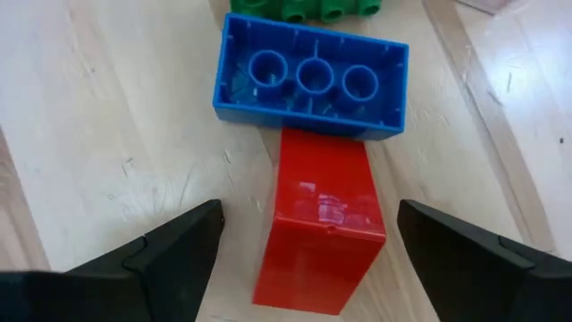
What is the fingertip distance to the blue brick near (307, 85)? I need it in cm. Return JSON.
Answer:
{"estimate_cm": 4.7}
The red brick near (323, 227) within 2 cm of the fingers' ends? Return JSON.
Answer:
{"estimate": false}
